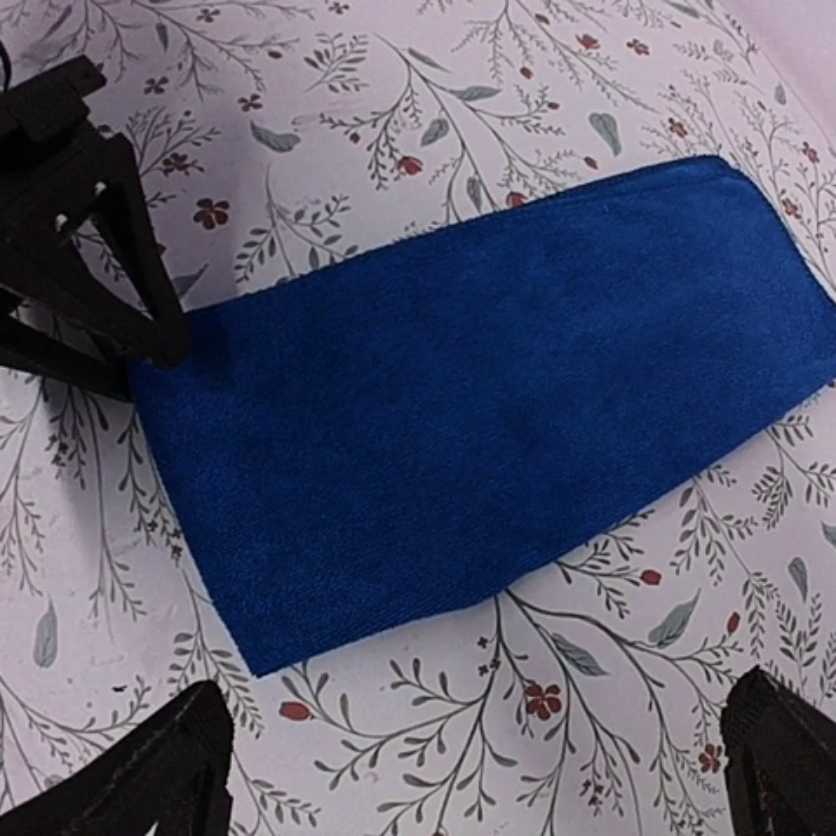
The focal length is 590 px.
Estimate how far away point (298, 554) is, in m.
0.198
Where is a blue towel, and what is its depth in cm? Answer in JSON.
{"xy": [392, 431], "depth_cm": 21.8}
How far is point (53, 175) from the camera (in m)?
0.133
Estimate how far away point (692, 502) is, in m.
0.251
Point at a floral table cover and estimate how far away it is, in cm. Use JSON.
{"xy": [307, 131], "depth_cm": 25.3}
